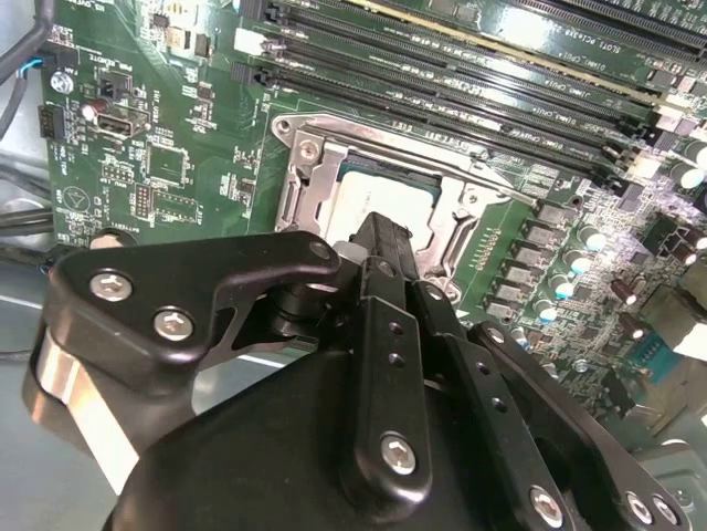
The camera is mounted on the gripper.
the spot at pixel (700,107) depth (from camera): 16.6 centimetres
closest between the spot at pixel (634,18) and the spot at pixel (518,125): The spot at pixel (634,18)
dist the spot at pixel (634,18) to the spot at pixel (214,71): 14.8 centimetres
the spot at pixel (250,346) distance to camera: 10.4 centimetres
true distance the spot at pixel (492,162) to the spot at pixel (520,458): 13.4 centimetres
